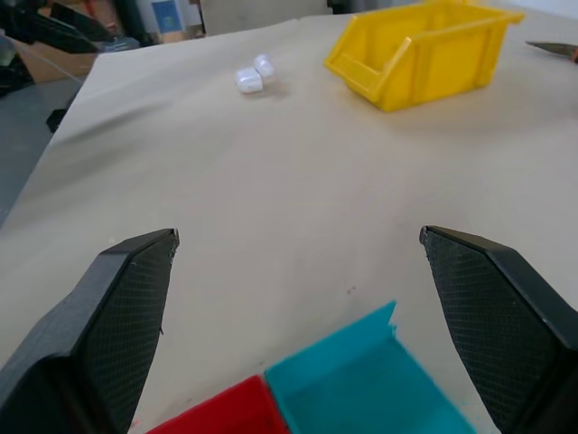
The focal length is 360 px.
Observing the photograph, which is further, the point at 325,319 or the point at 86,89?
the point at 86,89

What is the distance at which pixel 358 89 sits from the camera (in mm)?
395

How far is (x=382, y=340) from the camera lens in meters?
0.175

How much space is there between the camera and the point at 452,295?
0.087 m

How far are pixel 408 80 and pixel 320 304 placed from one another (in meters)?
0.276

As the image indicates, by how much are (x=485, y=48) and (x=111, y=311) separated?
1.497ft

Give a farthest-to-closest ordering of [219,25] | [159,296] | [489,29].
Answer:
[219,25], [489,29], [159,296]

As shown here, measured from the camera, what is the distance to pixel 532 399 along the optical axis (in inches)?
2.41

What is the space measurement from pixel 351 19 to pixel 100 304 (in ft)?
1.537

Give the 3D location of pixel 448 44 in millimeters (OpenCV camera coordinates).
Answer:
(169, -178, 364)

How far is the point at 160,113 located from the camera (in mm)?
465

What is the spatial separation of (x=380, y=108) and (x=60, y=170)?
0.358 meters

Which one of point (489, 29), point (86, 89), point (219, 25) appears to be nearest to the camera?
point (489, 29)

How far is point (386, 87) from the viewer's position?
371mm

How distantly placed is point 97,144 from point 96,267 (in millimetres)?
405

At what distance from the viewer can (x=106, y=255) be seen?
7.5 centimetres

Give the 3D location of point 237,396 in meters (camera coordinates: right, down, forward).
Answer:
(-0.018, 0.069, 0.136)

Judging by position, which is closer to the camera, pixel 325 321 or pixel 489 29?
pixel 325 321

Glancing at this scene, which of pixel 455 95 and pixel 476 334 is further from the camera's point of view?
pixel 455 95

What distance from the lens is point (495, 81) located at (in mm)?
443

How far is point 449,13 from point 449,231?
19.33 inches

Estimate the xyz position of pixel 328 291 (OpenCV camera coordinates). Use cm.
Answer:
(2.8, 4.8, 22.7)

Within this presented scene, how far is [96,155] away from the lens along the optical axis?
398 mm
